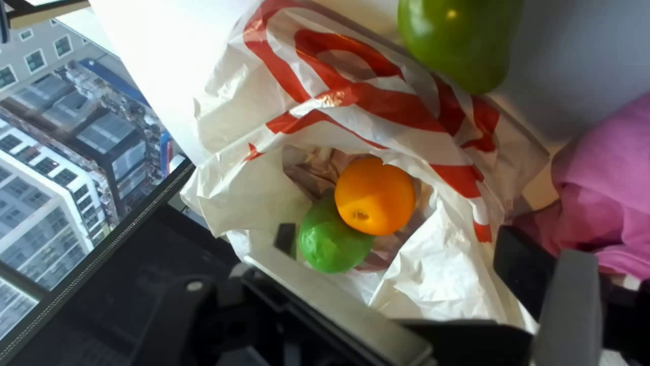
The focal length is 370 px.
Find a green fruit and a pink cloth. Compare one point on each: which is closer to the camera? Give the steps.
Green fruit: pixel (330, 242), depth ~ 36.4 cm
Pink cloth: pixel (605, 183), depth ~ 22.6 cm
Compare the depths: 22.6 < 36.4
Closer: pink cloth
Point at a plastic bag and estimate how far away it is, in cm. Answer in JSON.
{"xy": [386, 102], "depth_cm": 24.5}
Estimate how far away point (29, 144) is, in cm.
356.2
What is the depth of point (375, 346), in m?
0.075
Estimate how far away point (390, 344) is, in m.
0.075
